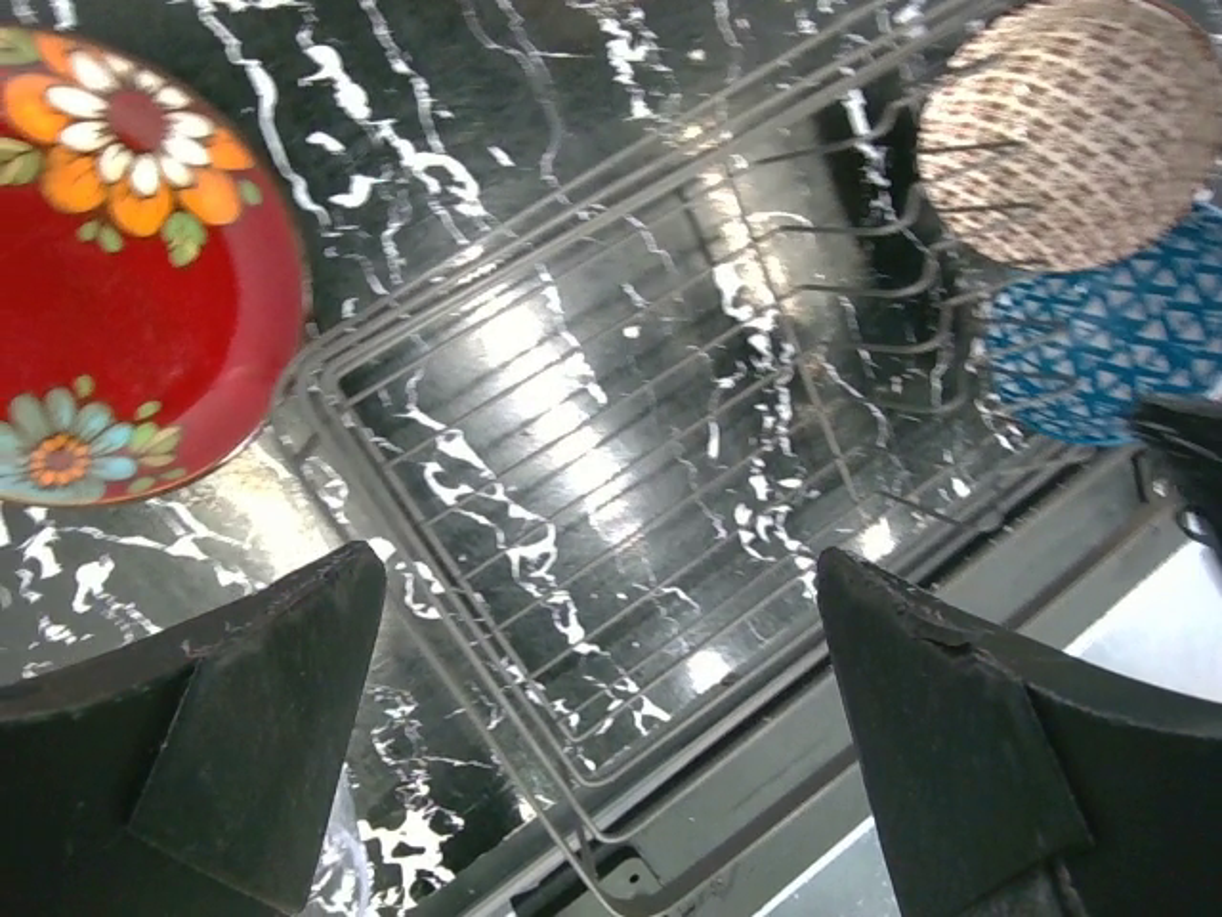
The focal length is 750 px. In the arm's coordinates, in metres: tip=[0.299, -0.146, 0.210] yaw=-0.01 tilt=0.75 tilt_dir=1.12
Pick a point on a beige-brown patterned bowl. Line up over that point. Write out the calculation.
Beige-brown patterned bowl: at (1093, 96)
Spot straight below the gripper: (443, 425)
Offset right in the image ~ 0.257 m
Offset up in the image ~ 0.143 m
Image right, in the arm's axes = (cos(yaw), sin(yaw)) = (cos(-0.01), sin(-0.01)) = (1.000, -0.010)
Image up, in the arm's axes = (-sin(yaw), cos(yaw)) = (0.010, 1.000)
Move = offset right * image right + offset up * image up = 0.257 * (1.000, -0.010) + 0.143 * (0.010, 1.000) = (0.258, 0.140) m
New position = tip + move = (0.299, -0.146) + (0.258, 0.140) = (0.557, -0.006) m
Length of the move = sqrt(0.258**2 + 0.140**2) = 0.294 m
Lined up already (within 0.02 m)? 0.294 >= 0.02, so no
